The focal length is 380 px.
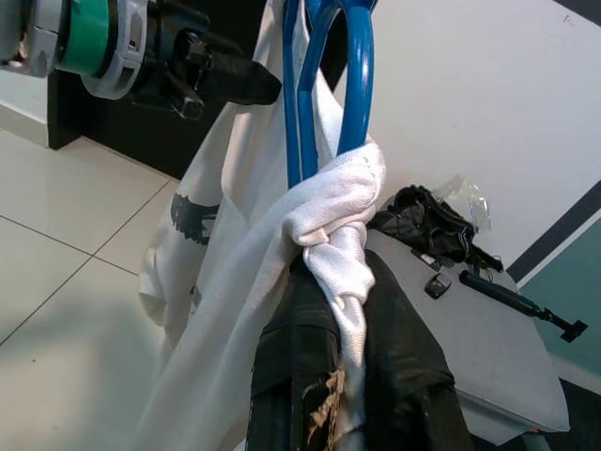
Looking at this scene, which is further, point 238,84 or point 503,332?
point 503,332

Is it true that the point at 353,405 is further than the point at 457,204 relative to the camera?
No

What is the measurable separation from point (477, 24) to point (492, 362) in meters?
0.791

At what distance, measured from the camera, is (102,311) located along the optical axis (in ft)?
3.117

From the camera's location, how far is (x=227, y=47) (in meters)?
0.273

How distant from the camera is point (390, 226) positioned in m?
1.043

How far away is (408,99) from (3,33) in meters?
0.946

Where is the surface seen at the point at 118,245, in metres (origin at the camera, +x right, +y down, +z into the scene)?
(-0.526, 0.075, 1.090)

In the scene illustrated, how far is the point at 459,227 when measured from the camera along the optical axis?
103.1cm

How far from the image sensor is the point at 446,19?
35.63 inches

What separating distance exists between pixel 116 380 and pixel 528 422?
0.935 meters

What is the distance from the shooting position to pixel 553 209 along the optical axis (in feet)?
3.599

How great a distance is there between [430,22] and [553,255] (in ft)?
2.619

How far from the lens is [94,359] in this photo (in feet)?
2.885

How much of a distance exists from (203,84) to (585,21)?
1005 millimetres

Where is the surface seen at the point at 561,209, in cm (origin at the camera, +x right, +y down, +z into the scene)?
(75.5, -2.8, 109.4)

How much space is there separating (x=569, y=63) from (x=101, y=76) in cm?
105.7

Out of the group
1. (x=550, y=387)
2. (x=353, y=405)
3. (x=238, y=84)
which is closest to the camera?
(x=353, y=405)

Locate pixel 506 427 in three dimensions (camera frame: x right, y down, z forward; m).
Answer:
(0.481, 0.486, 0.881)

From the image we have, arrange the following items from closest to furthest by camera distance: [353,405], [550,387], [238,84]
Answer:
[353,405] → [238,84] → [550,387]

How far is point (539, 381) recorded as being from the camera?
2.875 feet

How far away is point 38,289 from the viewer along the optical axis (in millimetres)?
925

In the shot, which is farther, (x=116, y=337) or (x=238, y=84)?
(x=116, y=337)
